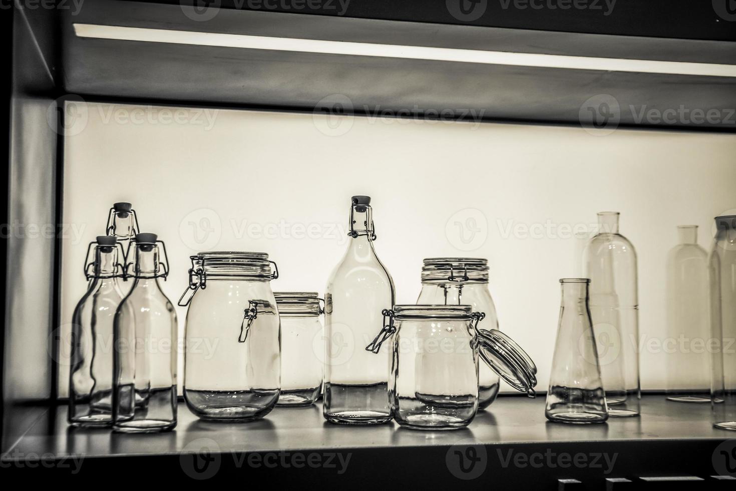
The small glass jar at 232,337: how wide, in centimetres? 13 cm
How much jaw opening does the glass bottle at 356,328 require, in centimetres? 7 cm
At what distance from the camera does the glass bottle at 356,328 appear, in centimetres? 145 cm
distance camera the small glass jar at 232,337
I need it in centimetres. 145 cm
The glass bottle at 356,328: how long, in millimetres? 306 mm
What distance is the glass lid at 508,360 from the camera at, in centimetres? 140 cm
